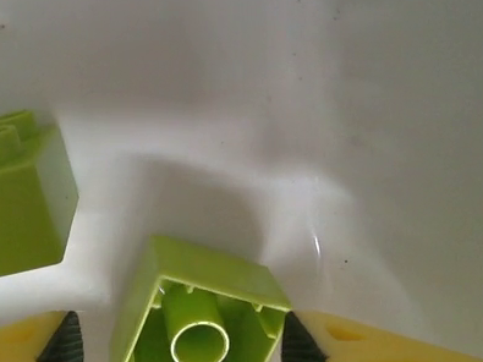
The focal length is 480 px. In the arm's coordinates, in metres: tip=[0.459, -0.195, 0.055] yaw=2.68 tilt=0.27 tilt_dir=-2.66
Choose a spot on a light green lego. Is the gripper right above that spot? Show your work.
Light green lego: at (199, 322)
Where the gripper would land: (175, 308)
Error right in the picture ~ 0.005 m
Error up in the picture ~ -0.002 m
Picture right, in the arm's axes = (cos(yaw), sin(yaw)) = (cos(2.68), sin(2.68)) = (-0.895, 0.445)
Picture up, in the arm's axes = (-sin(yaw), cos(yaw)) = (-0.445, -0.895)
Move = error right * picture right + error up * picture up = 0.005 * (-0.895, 0.445) + (-0.002) * (-0.445, -0.895) = (-0.004, 0.004) m
Goal = tip + move = (0.459, -0.195) + (-0.004, 0.004) = (0.455, -0.191) m
Distance to move = sqrt((-0.004)**2 + 0.004**2) = 0.006 m
Lined up (within 0.02 m)? 0.006 < 0.02, so yes
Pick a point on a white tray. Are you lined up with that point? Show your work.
White tray: at (290, 11)
Where the gripper would land: (175, 308)
Error right in the picture ~ 0.030 m
Error up in the picture ~ 0.062 m
Picture right, in the arm's axes = (cos(yaw), sin(yaw)) = (cos(2.68), sin(2.68)) = (-0.895, 0.445)
Picture up, in the arm's axes = (-sin(yaw), cos(yaw)) = (-0.445, -0.895)
Move = error right * picture right + error up * picture up = 0.030 * (-0.895, 0.445) + 0.062 * (-0.445, -0.895) = (-0.054, -0.042) m
Goal = tip + move = (0.459, -0.195) + (-0.054, -0.042) = (0.405, -0.237) m
Distance to move = sqrt((-0.054)**2 + (-0.042)**2) = 0.068 m
Lined up (within 0.02 m)? 0.068 >= 0.02, so no
